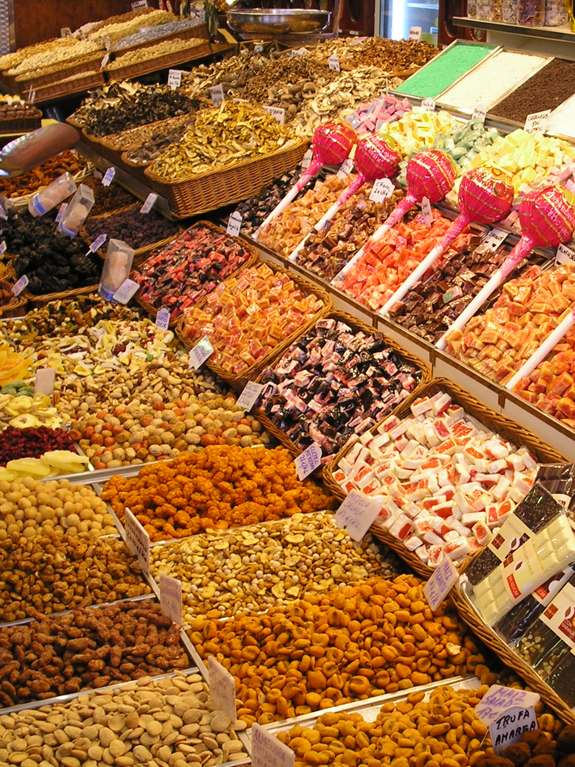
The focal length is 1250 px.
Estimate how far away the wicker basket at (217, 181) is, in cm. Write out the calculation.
Opposite edges: (145, 176), (307, 148)
Actual size ~ 38.5 cm
Apparent size = sqrt((307 - 145)**2 + (176 - 148)**2) = 164 px
Distance = focal length * actual size / apparent size = 1250 * 38.5 / 164 = 293.4 cm
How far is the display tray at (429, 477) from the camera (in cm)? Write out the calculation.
Opposite edges: (505, 416), (394, 550)
Actual size ~ 25.1 cm
Apparent size = sqrt((505 - 394)**2 + (550 - 416)**2) = 174 px
Distance = focal length * actual size / apparent size = 1250 * 25.1 / 174 = 180.3 cm
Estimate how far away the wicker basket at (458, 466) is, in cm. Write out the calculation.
Opposite edges: (528, 430), (403, 560)
Actual size ~ 26.0 cm
Apparent size = sqrt((528 - 403)**2 + (560 - 430)**2) = 180 px
Distance = focal length * actual size / apparent size = 1250 * 26.0 / 180 = 180.6 cm
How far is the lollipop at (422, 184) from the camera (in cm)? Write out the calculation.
Opposite edges: (423, 150), (337, 283)
Actual size ~ 29.7 cm
Apparent size = sqrt((423 - 337)**2 + (283 - 150)**2) = 158 px
Distance = focal length * actual size / apparent size = 1250 * 29.7 / 158 = 235.0 cm
